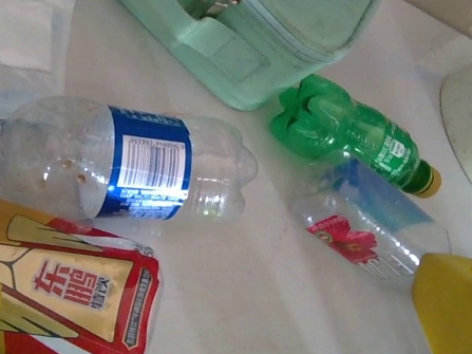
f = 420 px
### Compute the distance along the gripper's forward axis from the finger tips to the green bottle at 320,123. Report lengths in m. Reply in plain English.
0.200 m or so.

### What direction, left or right, puts the gripper in line with the green bottle at 320,123? Reply in plain English.
That's right.

### Is the blue-capped bottle at 78,159 at a distance of less than 0.07 m from the tips of the gripper fingers? (Y/N)
N.

### Distance between end-effector fingertips and the blue label at 149,181? Report lengths in m. Reply in plain English.
It's 0.108 m.

